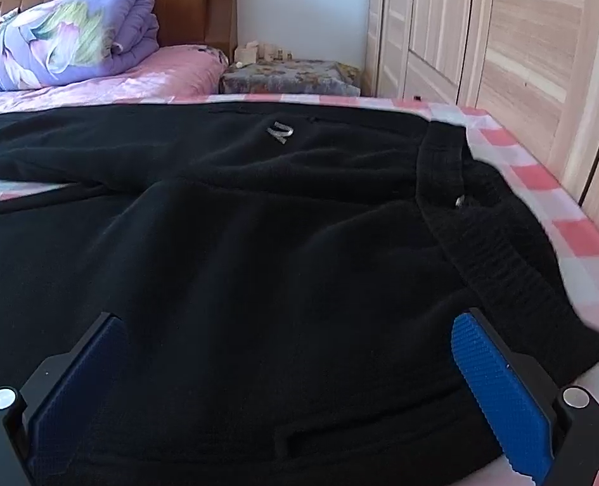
[INFO] the small covered nightstand @ (x=289, y=75) distance from lens: 1462 millimetres
[INFO] estimated depth of point (x=356, y=274): 257 millimetres
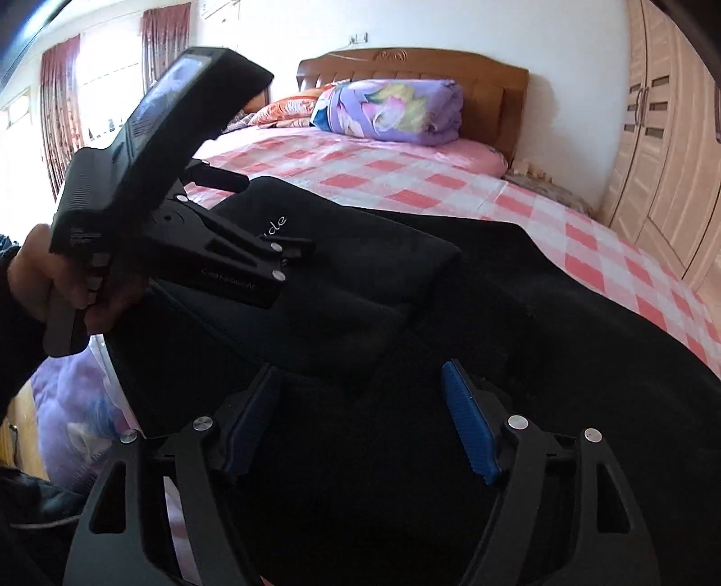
[INFO] point (x=289, y=106) distance from lens: 1365 millimetres
[INFO] estimated depth of point (x=172, y=258): 100 millimetres
